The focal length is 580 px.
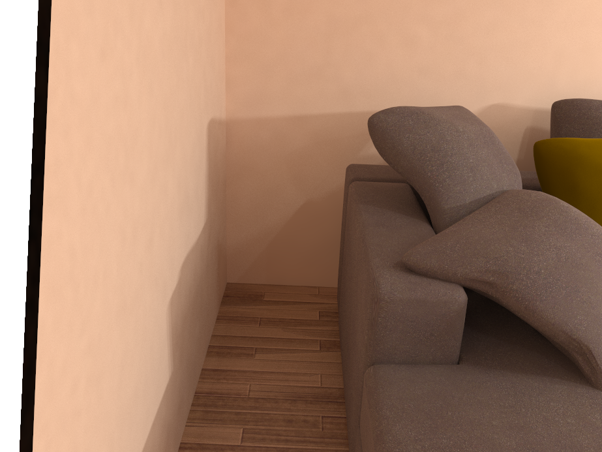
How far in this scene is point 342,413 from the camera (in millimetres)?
2197

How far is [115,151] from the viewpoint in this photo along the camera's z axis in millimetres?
1186

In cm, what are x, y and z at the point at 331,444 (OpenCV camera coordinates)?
(11, 77, 205)

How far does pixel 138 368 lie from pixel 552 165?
1.70 m

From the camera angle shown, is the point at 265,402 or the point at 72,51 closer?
the point at 72,51

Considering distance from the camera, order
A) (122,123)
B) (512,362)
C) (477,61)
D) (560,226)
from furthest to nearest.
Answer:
(477,61), (560,226), (512,362), (122,123)

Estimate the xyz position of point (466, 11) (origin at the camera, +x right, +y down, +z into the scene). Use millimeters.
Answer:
(745, -969, 2611)

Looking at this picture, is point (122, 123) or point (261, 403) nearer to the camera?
point (122, 123)

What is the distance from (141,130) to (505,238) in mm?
1027

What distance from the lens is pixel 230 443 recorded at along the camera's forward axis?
2.03 m

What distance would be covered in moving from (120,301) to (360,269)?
0.79m

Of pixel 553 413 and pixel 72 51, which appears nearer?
pixel 72 51

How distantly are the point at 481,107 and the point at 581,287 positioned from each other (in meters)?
1.45

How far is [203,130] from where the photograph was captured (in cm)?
220

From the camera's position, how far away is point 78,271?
3.33 feet

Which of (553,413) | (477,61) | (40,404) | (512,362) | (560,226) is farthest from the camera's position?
(477,61)

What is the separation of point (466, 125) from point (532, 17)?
0.87m

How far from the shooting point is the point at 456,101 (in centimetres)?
276

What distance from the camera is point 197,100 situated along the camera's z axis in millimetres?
2052

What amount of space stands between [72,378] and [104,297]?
193 millimetres

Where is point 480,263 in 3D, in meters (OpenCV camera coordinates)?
(0.48, 0.10, 1.56)

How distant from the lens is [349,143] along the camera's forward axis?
2846mm

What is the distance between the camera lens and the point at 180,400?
6.52 ft
